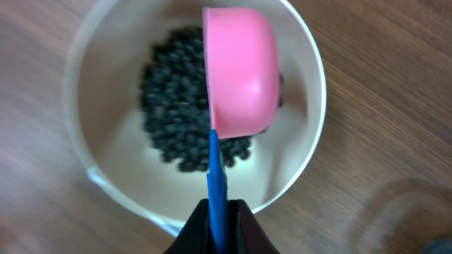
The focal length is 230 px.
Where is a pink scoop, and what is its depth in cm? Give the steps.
Location: (242, 70)
Opposite edges: (206, 74), (278, 67)
Apparent size = √((278 - 206)² + (74 - 67)²) = 72 px
Actual size ≈ 4.1 cm
Distance = focal length × actual size / apparent size = 230 × 4.1 / 72 = 13.1 cm
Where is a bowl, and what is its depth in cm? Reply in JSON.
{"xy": [159, 192], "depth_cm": 17.3}
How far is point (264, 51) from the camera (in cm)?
12.8
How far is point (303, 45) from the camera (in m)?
0.14
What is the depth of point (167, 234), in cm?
26.5
